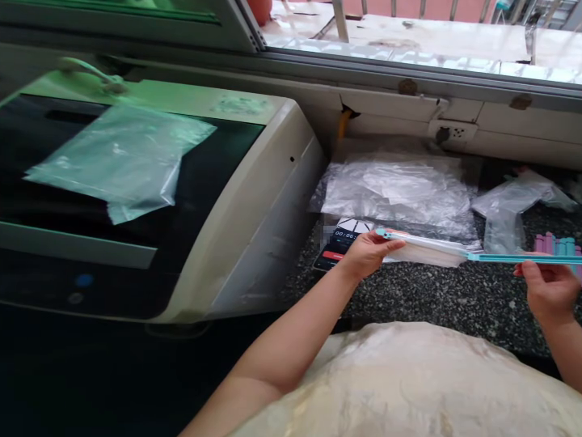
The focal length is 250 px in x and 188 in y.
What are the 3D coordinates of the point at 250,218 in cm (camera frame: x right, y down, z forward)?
(-6.7, -0.1, 54.5)

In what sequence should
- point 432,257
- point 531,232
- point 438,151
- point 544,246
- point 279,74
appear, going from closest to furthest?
point 432,257 < point 544,246 < point 531,232 < point 438,151 < point 279,74

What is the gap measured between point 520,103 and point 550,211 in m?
0.342

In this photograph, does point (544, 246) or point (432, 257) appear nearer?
point (432, 257)

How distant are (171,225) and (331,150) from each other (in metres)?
0.441

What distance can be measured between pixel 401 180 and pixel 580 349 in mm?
488

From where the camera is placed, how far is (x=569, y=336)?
201mm

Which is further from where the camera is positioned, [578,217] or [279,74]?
[279,74]

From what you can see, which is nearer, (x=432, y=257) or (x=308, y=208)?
(x=432, y=257)

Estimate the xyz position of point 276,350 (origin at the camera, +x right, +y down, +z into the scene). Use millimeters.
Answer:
(-14, 204, 334)

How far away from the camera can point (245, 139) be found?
0.538 meters

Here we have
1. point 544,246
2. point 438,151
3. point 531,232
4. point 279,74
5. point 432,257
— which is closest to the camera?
point 432,257

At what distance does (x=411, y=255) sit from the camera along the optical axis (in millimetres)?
355

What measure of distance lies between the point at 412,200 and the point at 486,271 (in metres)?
0.261

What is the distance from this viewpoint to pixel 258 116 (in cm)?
54.4

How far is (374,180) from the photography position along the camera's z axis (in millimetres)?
571

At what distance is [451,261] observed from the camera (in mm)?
328

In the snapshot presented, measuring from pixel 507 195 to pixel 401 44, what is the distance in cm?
78.3

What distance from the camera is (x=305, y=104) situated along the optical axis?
0.715 metres

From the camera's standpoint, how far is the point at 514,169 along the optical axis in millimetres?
512

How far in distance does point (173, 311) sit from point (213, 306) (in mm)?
67

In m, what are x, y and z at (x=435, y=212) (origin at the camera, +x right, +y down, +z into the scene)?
(0.313, -0.016, 0.513)

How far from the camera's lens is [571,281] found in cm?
21.1
